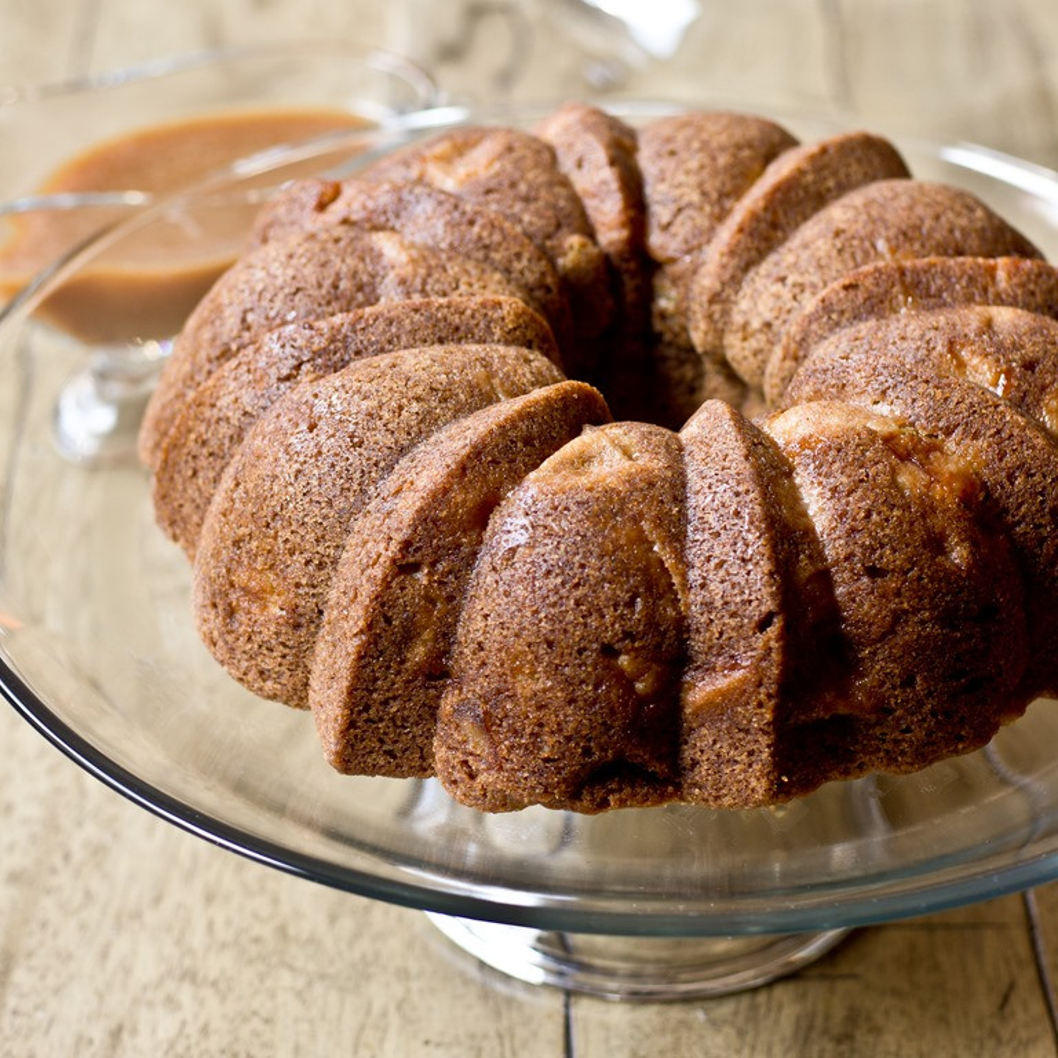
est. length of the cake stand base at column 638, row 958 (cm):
11.5
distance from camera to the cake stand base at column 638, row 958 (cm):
64.6
